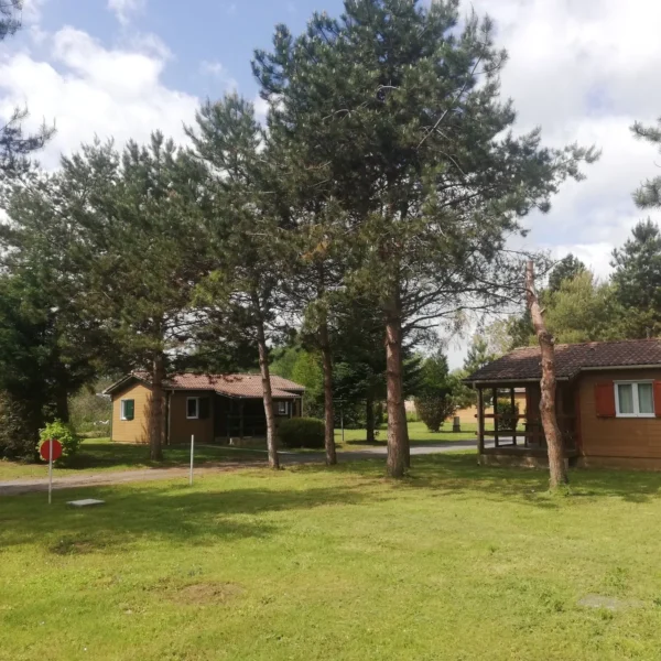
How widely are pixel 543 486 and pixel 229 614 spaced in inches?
436

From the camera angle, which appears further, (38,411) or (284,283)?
(38,411)

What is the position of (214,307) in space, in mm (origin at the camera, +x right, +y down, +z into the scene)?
(-3508, -682, 18766)

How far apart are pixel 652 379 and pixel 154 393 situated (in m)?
16.5

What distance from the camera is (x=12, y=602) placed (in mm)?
6000

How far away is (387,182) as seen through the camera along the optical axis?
15.6 metres

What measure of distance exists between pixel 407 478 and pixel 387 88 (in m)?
9.76

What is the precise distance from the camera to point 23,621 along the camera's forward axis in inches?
214

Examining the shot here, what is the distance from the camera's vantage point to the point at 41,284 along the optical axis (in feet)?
70.4

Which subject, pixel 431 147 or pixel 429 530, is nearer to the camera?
pixel 429 530

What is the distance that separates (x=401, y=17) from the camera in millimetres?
14602

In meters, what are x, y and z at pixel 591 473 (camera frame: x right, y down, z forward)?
(7.39, 4.05, 17.64)

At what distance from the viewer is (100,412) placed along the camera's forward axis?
160 feet

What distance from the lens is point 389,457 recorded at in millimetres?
16484

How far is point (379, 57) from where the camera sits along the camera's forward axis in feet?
48.6

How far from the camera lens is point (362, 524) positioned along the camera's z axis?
9.91 m

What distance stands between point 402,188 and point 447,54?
3068 millimetres

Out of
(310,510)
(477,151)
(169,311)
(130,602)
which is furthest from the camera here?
(169,311)

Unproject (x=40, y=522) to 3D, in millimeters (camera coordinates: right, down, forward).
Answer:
(-4899, 3244, 10492)

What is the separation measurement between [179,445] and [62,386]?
9406 mm

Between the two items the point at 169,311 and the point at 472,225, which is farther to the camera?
the point at 169,311

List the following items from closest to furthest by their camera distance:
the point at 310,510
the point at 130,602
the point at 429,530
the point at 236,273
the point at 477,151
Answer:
the point at 130,602 < the point at 429,530 < the point at 310,510 < the point at 477,151 < the point at 236,273

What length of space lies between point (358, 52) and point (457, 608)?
12.6m
